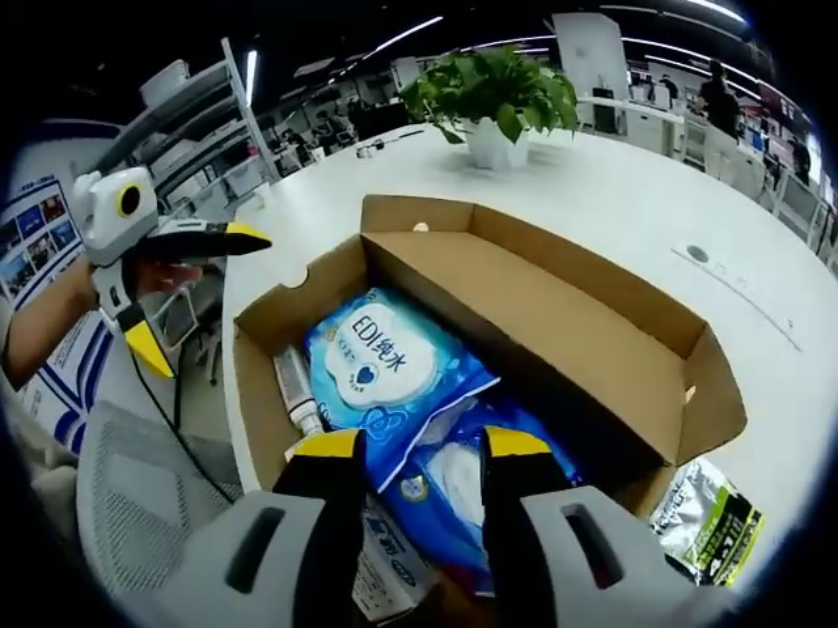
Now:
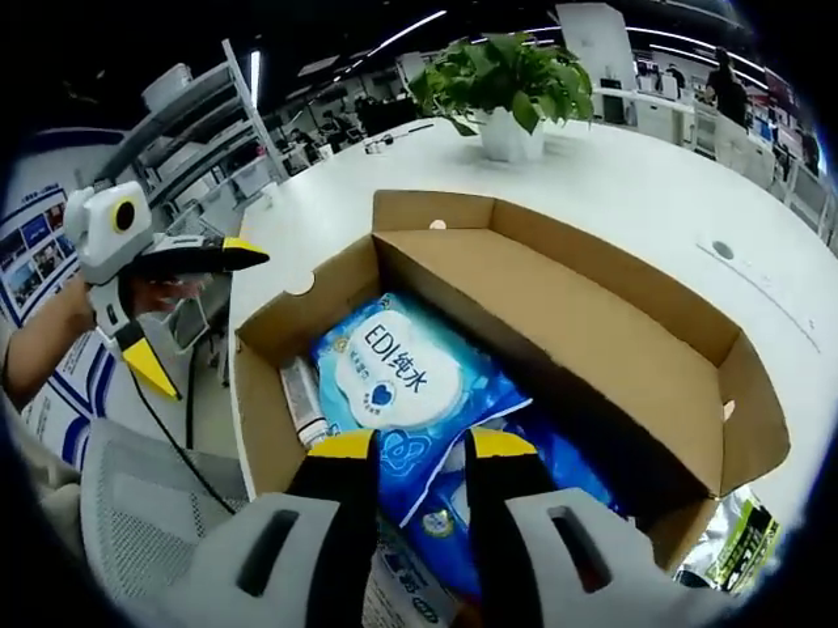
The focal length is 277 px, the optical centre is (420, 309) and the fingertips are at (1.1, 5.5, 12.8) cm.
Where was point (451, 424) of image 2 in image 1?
[426, 400]
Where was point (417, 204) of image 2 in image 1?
[402, 208]
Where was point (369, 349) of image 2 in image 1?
[356, 337]
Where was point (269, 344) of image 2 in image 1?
[265, 332]
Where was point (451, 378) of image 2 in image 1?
[427, 360]
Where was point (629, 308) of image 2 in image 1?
[599, 305]
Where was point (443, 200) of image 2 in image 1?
[427, 205]
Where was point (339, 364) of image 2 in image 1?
[329, 350]
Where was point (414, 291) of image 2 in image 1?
[398, 286]
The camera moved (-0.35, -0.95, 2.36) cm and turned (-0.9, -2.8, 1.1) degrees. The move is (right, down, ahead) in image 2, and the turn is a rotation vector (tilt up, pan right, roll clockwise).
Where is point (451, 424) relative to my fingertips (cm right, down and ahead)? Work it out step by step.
Match in image 1: (426, 400)
Lens distortion: too large to triangulate
Depth by eye: about 13.9 cm
Right of the camera: about 1.6 cm
Down from the camera: about 6.2 cm
From the fingertips = (right, down, depth) - fingertips = (1.6, 6.2, 13.9) - (1.1, 5.5, 12.8) = (0.5, 0.7, 1.1) cm
Would closing now pinch that exact spot? maybe
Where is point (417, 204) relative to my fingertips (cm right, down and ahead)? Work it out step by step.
Match in image 1: (402, 208)
Lens distortion: small
With the camera's turn undone = (402, 208) rotated by (0.9, 2.8, -1.1) degrees = (414, 204)
Disparity in x = 414 - 417 = -3 px, too small to triangulate
Depth by eye: about 24.9 cm
Right of the camera: about -0.3 cm
Down from the camera: about -9.9 cm
From the fingertips = (right, down, depth) - fingertips = (-0.3, -9.9, 24.9) - (1.1, 5.5, 12.8) = (-1.4, -15.4, 12.1) cm
Would closing now pinch that exact spot? no
